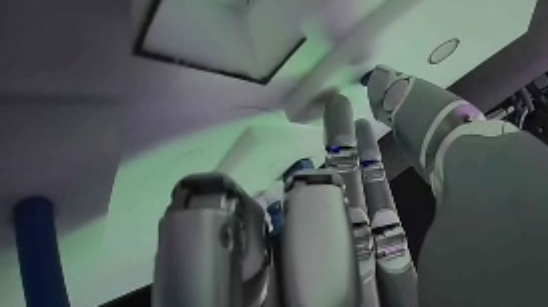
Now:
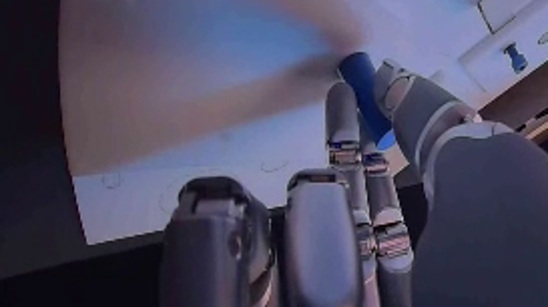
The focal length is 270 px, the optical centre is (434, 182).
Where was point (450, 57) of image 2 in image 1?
[258, 109]
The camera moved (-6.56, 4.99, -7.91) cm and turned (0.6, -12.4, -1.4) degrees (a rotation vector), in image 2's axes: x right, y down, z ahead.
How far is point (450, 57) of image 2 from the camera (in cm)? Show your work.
Match in image 1: (258, 109)
Lens distortion: too large to triangulate
Depth: about 19.7 cm
